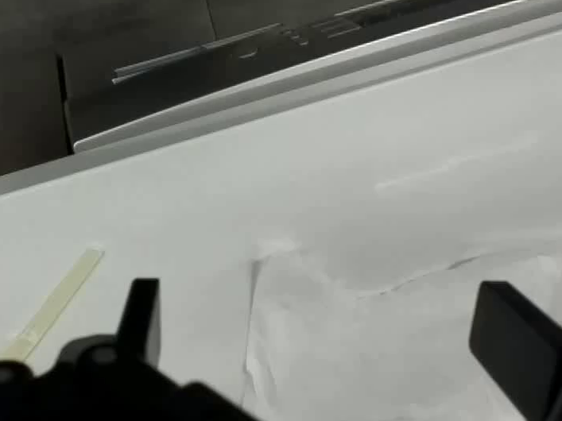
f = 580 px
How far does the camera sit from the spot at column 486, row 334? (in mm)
159 mm
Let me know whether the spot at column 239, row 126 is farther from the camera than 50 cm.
no
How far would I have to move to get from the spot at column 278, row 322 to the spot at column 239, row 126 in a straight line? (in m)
0.16 m
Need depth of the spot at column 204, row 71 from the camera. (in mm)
460 mm
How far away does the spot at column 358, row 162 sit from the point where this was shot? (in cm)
42 cm
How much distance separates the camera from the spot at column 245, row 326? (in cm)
44 cm
